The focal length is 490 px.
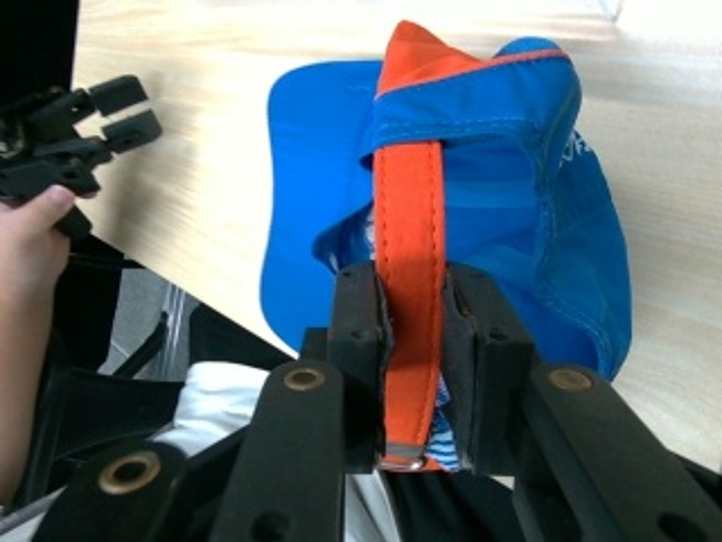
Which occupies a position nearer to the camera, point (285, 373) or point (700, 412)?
point (285, 373)

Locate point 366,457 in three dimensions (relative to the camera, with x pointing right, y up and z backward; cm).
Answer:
(0.1, -3.0, -8.0)

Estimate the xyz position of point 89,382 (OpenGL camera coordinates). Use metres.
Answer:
(-0.299, -0.123, -0.541)

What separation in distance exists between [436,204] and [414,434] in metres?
0.054

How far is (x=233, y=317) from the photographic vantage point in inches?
14.88

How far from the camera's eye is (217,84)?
14.82 inches

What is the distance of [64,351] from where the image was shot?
1.649 ft

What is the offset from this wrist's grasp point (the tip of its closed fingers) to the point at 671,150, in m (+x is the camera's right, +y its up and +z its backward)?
(0.116, 0.055, -0.084)

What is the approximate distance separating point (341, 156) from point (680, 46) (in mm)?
174

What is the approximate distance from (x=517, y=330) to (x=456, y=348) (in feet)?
0.047

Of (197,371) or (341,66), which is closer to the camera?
(341,66)

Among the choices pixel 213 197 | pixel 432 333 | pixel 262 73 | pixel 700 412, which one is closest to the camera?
pixel 432 333

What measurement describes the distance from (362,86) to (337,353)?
236mm

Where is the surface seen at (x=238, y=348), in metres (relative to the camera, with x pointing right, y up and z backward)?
(-0.124, -0.078, -0.496)

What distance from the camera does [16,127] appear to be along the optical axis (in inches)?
14.36

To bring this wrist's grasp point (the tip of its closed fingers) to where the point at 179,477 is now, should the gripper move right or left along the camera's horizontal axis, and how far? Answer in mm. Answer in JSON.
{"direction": "left", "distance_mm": 31}

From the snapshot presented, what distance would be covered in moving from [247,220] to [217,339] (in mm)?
201

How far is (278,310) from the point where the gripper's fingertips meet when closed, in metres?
0.243

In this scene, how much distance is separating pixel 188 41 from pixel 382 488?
37.8cm

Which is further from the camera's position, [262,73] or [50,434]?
[50,434]

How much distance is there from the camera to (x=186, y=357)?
1.501m

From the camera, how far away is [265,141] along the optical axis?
1.138ft

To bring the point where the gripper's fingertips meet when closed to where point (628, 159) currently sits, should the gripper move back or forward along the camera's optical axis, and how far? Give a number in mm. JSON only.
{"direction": "forward", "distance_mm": 93}

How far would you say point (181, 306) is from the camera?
4.923 ft

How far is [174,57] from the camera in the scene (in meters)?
0.410

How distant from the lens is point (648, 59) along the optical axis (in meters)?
0.199

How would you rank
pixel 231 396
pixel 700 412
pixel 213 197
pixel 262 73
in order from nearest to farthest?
pixel 700 412, pixel 262 73, pixel 213 197, pixel 231 396
